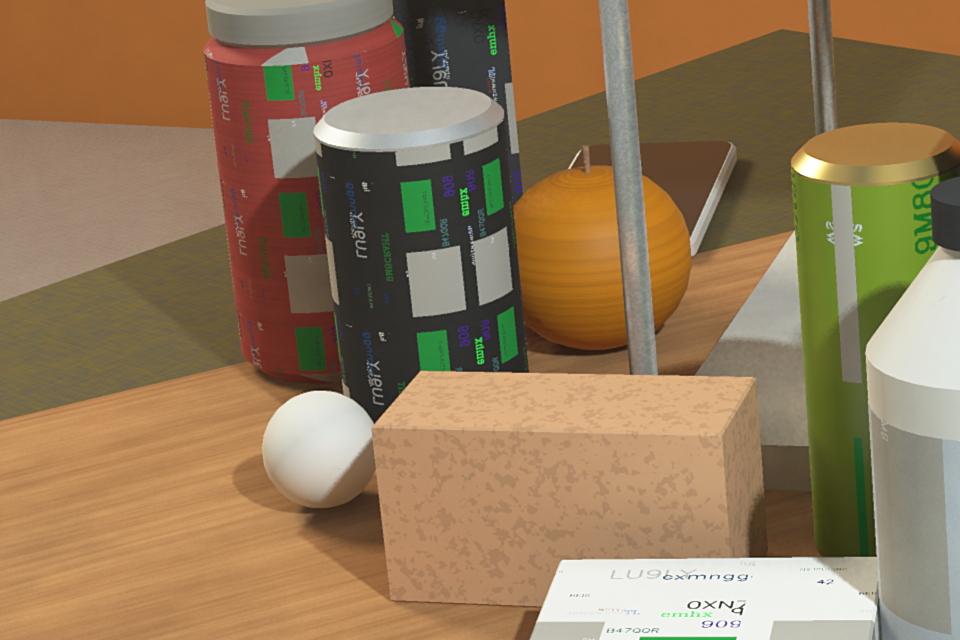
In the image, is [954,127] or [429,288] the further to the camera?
[954,127]

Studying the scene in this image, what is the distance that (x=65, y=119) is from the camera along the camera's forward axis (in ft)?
15.410

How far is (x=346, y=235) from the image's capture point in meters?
1.057

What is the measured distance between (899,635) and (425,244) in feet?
0.830

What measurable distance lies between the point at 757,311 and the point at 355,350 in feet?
0.551

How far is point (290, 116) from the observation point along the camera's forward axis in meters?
1.131

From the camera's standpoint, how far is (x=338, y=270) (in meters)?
1.068

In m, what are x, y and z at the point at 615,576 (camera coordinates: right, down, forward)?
(0.040, 0.075, 0.912)

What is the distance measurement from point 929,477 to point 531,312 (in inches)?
13.35

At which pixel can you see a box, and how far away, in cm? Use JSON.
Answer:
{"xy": [562, 478], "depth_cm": 94.3}

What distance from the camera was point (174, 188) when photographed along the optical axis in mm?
4303

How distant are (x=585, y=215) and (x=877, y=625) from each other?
11.92 inches

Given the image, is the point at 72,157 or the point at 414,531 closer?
the point at 414,531

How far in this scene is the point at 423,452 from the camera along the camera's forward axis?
95.4cm

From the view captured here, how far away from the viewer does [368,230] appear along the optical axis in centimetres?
105.0

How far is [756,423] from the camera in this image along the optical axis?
38.07 inches

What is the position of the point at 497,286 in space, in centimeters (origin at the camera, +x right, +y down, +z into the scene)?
(0.6, -1.2, 106.4)

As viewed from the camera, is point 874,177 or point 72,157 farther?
point 72,157

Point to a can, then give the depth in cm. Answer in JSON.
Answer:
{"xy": [419, 239], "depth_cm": 104.6}
